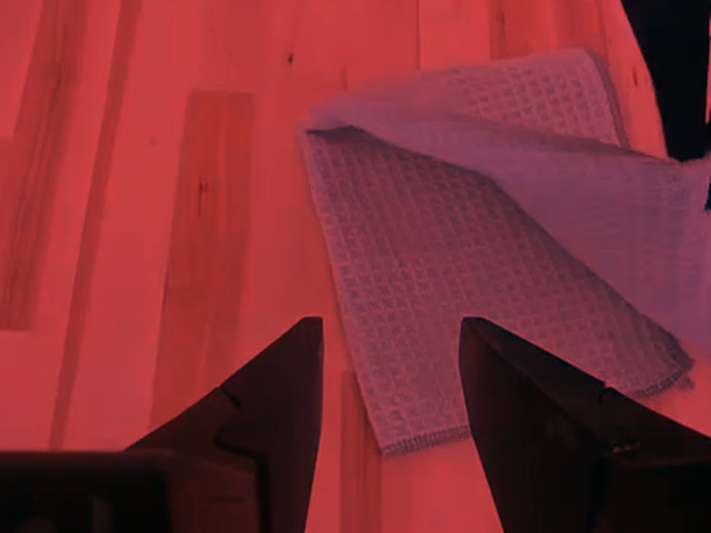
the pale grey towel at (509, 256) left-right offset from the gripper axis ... Right 81 mm
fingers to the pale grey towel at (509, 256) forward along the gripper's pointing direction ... 184 mm
